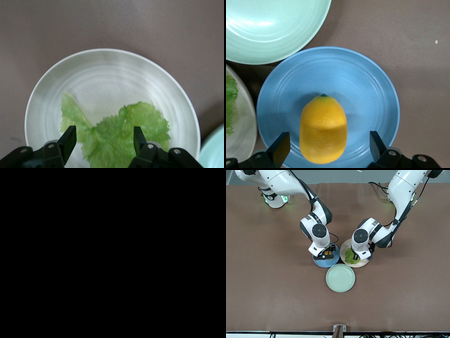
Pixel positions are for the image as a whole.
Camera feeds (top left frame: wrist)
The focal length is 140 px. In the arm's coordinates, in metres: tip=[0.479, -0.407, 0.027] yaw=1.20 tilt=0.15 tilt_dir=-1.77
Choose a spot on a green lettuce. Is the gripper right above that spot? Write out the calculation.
Green lettuce: pixel (119, 136)
Going straight down, the gripper lands at: (106, 131)
Error right in the image ~ 0.016 m
Error up in the image ~ -0.006 m
Image right, in the arm's axes = (cos(yaw), sin(yaw)) = (cos(1.20), sin(1.20)) = (0.362, 0.932)
Image up, in the arm's axes = (-sin(yaw), cos(yaw)) = (-0.932, 0.362)
Move = error right * image right + error up * image up = 0.016 * (0.362, 0.932) + (-0.006) * (-0.932, 0.362) = (0.011, 0.013) m
Goal = tip + move = (0.479, -0.407) + (0.011, 0.013) = (0.490, -0.394) m
Distance to move = sqrt(0.011**2 + 0.013**2) = 0.017 m
Lined up (within 0.02 m)? 0.017 < 0.02, so yes
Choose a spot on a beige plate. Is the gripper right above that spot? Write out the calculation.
Beige plate: pixel (105, 70)
Going straight down, the gripper lands at: (106, 131)
Error right in the image ~ 0.000 m
Error up in the image ~ 0.080 m
Image right, in the arm's axes = (cos(yaw), sin(yaw)) = (cos(1.20), sin(1.20)) = (0.362, 0.932)
Image up, in the arm's axes = (-sin(yaw), cos(yaw)) = (-0.932, 0.362)
Move = error right * image right + error up * image up = 0.000 * (0.362, 0.932) + 0.080 * (-0.932, 0.362) = (-0.075, 0.029) m
Goal = tip + move = (0.479, -0.407) + (-0.075, 0.029) = (0.404, -0.378) m
Distance to move = sqrt((-0.075)**2 + 0.029**2) = 0.080 m
Lined up (within 0.02 m)? 0.080 >= 0.02, so no
